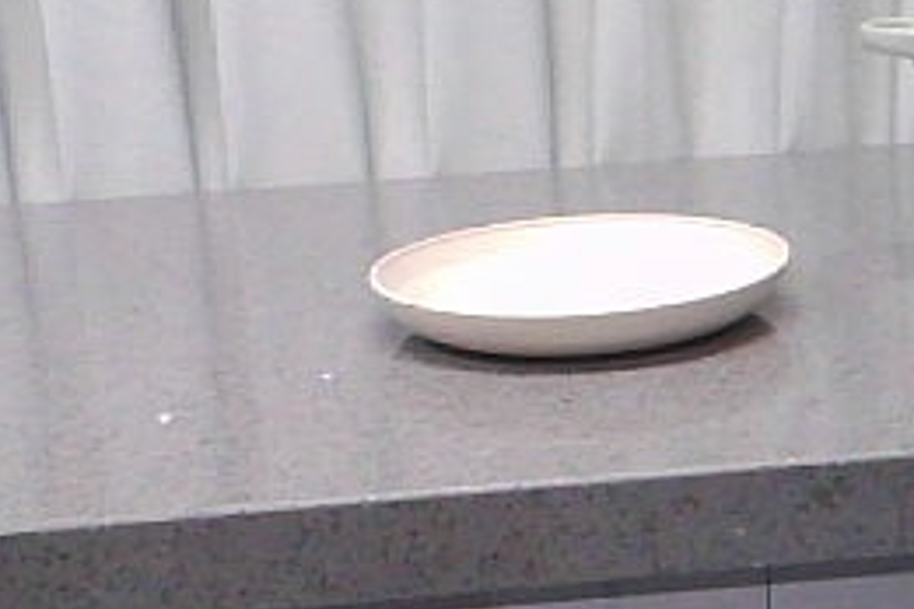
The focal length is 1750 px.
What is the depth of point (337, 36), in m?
1.190
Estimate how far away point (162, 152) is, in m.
1.201
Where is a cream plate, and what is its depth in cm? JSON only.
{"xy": [562, 281], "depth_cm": 85.4}
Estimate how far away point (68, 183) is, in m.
1.200
